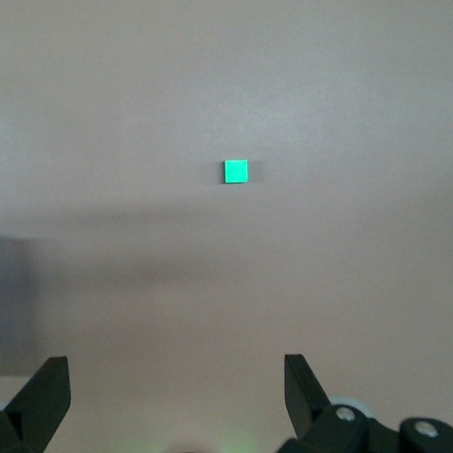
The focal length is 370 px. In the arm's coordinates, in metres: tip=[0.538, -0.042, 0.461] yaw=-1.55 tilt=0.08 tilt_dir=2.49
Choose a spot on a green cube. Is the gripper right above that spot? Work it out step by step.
Green cube: pixel (235, 169)
Going straight down, the gripper lands at: (205, 214)
Offset right in the picture ~ 0.049 m
Offset up in the picture ~ 0.077 m
Picture right, in the arm's axes = (cos(yaw), sin(yaw)) = (cos(-1.55), sin(-1.55)) = (0.021, -1.000)
Picture up, in the arm's axes = (-sin(yaw), cos(yaw)) = (1.000, 0.021)
Move = offset right * picture right + offset up * picture up = 0.049 * (0.021, -1.000) + 0.077 * (1.000, 0.021) = (0.078, -0.047) m
Target = tip + move = (0.538, -0.042) + (0.078, -0.047) = (0.616, -0.089) m
Length of the move = sqrt(0.078**2 + (-0.047)**2) = 0.091 m
Lined up (within 0.02 m)? 0.091 >= 0.02, so no
